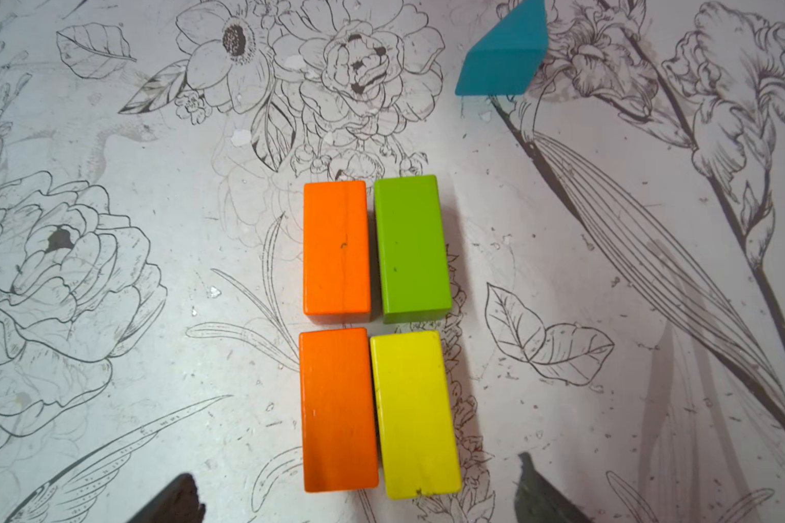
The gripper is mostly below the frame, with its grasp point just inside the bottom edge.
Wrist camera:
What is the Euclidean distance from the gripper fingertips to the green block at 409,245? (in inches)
3.8 in
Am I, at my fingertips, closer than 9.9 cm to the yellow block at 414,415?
yes
